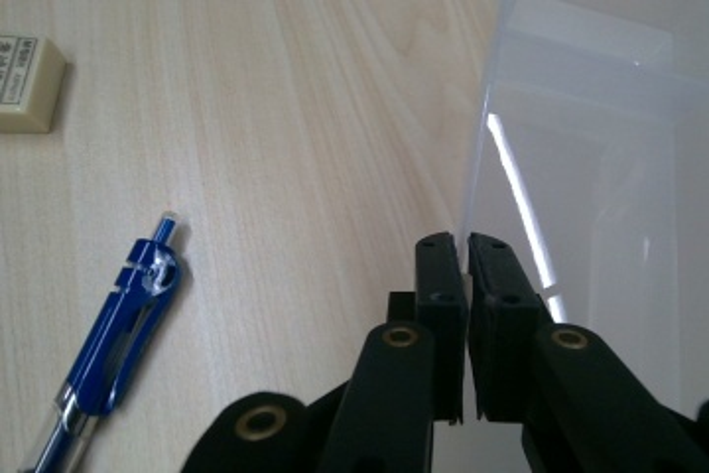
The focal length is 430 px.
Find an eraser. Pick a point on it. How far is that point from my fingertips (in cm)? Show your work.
Where the fingertips would meet: at (450, 261), depth ≈ 11.2 cm
Eraser: at (32, 64), depth ≈ 14.3 cm
Ahead = object depth − fingertip depth = 14.3 − 11.2 = 3.1 cm
Right of the fingertips ≈ -13.8 cm
Down from the fingertips ≈ -6.4 cm
Total distance = √(ahead² + right² + down²) = √(3.1² + (-13.8)² + (-6.4)²) = 15.5 cm
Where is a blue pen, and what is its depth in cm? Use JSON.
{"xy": [93, 389], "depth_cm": 11.8}
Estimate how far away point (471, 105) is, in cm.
18.0
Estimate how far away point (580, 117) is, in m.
0.12
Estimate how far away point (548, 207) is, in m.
0.11
